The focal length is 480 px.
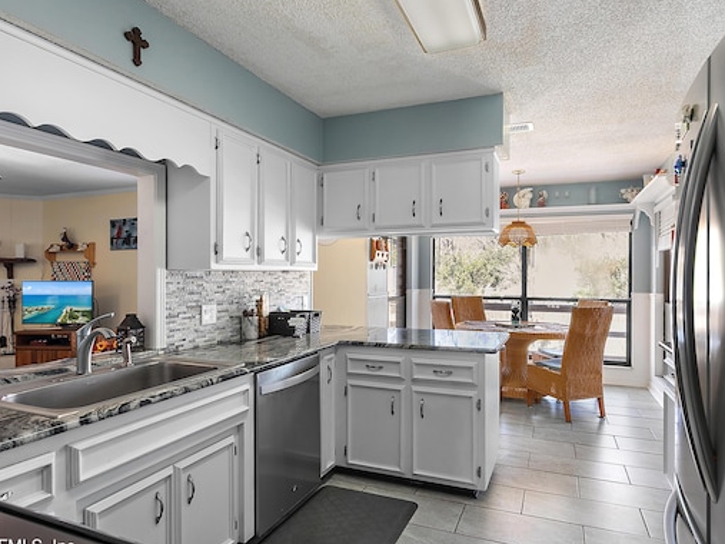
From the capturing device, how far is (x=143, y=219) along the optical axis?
108 inches

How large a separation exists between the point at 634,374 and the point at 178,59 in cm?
594

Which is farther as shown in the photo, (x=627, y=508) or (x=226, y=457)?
(x=627, y=508)

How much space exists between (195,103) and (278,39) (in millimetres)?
550

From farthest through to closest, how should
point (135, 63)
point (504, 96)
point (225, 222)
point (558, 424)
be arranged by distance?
point (558, 424) → point (504, 96) → point (225, 222) → point (135, 63)

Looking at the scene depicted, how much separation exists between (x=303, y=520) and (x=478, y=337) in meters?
1.59

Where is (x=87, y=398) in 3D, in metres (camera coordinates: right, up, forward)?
(-1.20, -0.55, 2.13)

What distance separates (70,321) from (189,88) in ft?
13.1

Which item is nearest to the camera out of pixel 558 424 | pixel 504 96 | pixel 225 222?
pixel 225 222

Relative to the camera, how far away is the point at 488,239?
6730 millimetres

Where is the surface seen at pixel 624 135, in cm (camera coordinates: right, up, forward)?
(228, 119, 412)

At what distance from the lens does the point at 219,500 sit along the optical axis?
215cm

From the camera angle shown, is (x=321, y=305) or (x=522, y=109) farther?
(x=321, y=305)

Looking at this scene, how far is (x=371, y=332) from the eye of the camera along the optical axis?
11.8 ft

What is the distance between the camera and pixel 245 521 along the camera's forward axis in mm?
2296

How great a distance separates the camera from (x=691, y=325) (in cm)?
94

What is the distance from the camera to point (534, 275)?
21.3 feet

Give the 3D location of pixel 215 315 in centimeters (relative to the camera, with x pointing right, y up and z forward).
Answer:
(-93, -27, 306)

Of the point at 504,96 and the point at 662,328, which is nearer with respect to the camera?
the point at 504,96

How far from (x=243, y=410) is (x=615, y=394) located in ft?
15.7

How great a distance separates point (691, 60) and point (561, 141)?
5.36ft

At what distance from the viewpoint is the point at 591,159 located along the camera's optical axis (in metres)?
4.96

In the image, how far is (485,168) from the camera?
10.7 ft
